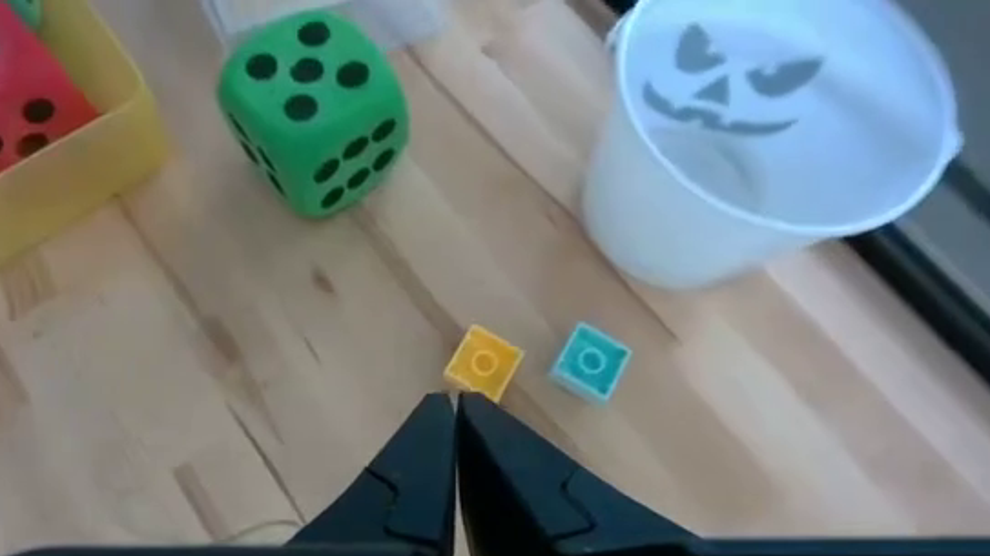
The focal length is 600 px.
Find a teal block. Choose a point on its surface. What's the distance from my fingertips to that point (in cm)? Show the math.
Where the fingertips would meet: at (466, 427), depth ≈ 10.9 cm
Teal block: at (586, 361), depth ≈ 32.6 cm
Ahead = object depth - fingertip depth = 32.6 - 10.9 = 21.7 cm
Right of the fingertips ≈ 8.7 cm
Down from the fingertips ≈ 0.1 cm
Distance = sqrt(ahead^2 + right^2 + down^2) = sqrt(21.7^2 + 8.7^2 + 0.1^2) = 23.4 cm
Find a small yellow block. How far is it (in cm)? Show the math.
Position in the image: (484, 361)
Edges: (455, 350), (510, 379)
Size in pixels = sqrt((510 - 455)^2 + (379 - 350)^2) = 62 px
True size ≈ 3.3 cm
Depth = focal length * true size / size in pixels = 600 * 3.3 / 62 = 31.9 cm
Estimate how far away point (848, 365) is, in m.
0.344
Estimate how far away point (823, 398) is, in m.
0.338
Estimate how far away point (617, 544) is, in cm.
5.7
